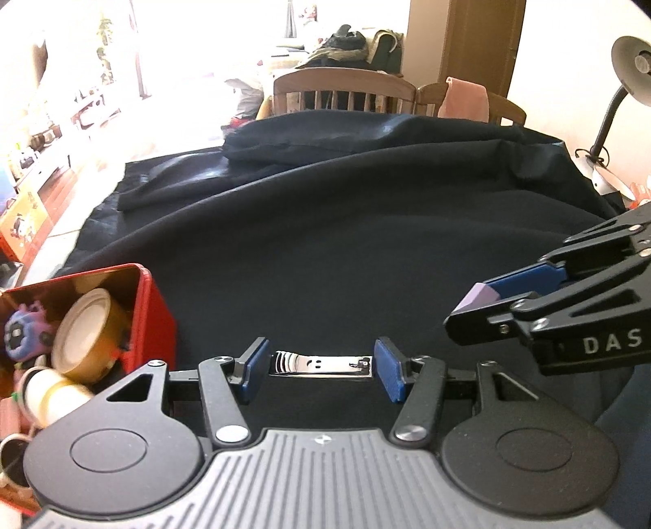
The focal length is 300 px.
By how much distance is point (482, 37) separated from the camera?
148.3cm

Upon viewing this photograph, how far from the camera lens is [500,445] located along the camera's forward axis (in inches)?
1.82

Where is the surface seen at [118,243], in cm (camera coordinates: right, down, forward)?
(-19.0, -2.6, 24.0)

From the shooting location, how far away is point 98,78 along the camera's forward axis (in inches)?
96.76

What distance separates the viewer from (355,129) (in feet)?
1.31

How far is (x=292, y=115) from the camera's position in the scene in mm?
400

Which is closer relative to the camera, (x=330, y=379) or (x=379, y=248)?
(x=330, y=379)

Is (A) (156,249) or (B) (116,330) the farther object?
(A) (156,249)

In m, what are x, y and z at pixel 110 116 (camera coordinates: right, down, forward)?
(-2.745, -2.006, 2.863)

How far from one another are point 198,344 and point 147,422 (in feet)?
0.57

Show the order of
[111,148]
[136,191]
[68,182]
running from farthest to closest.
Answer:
[111,148], [68,182], [136,191]

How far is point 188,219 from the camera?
25.8 cm

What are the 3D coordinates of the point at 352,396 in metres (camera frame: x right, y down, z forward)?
(0.021, 0.086, 0.196)

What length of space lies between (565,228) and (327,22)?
10.960 feet

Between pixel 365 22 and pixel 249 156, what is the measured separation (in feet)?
8.37

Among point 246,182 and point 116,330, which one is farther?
point 246,182

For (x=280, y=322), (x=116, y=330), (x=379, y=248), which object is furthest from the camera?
(x=379, y=248)

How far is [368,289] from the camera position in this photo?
25.8 cm

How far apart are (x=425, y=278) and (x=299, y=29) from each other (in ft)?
15.42

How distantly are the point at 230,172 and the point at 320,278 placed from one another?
215 mm

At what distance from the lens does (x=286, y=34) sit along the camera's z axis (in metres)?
3.46

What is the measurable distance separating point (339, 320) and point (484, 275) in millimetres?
151

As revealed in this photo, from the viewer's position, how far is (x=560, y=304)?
8.7 cm
